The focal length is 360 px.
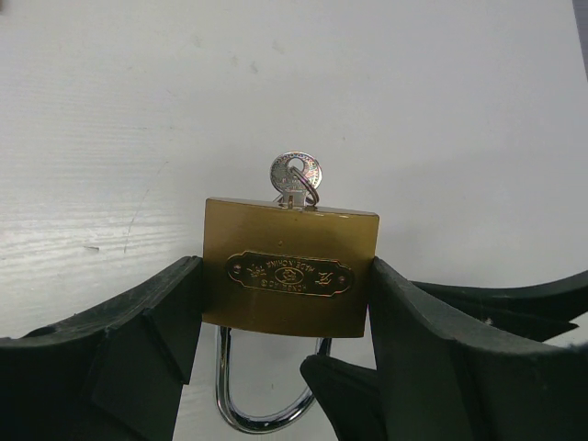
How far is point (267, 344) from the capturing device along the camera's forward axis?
0.265m

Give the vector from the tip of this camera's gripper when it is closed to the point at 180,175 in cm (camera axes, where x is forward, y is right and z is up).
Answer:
(10.7, -7.9, 5.0)

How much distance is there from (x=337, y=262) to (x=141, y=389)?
76mm

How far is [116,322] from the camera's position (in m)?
0.080

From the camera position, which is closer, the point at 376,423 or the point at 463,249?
the point at 376,423

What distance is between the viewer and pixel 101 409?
0.231 ft

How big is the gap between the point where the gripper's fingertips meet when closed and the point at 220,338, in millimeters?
43

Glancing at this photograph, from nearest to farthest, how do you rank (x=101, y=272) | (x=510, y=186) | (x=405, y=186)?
(x=101, y=272) → (x=405, y=186) → (x=510, y=186)

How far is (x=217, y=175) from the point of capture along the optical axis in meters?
0.267

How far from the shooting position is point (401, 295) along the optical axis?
10.1 cm

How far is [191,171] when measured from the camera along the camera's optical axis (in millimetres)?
259

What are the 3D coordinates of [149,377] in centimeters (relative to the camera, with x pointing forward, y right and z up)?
(9.1, -3.8, -3.9)

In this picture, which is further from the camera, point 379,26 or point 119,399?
point 379,26

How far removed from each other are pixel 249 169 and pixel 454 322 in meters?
0.217

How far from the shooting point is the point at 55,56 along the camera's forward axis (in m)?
0.234

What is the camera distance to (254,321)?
0.139 meters

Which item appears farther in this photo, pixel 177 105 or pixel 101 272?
pixel 177 105

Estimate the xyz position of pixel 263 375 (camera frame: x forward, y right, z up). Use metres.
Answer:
(0.261, -0.025, -0.110)

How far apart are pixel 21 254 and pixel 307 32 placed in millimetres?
274

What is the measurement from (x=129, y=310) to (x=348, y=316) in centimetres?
8.0

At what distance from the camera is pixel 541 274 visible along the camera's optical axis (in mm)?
393

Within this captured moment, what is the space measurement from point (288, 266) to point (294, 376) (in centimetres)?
16.7

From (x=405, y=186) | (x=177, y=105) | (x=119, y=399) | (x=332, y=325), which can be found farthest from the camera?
(x=405, y=186)

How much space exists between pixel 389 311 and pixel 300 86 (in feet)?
0.799

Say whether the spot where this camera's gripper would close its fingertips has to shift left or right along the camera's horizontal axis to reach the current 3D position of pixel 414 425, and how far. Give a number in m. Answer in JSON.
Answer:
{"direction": "right", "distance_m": 0.032}

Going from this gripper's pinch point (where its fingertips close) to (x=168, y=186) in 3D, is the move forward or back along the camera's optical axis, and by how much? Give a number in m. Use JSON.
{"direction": "forward", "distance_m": 0.103}

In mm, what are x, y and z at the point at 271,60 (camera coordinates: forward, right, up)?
(296, -22, 136)
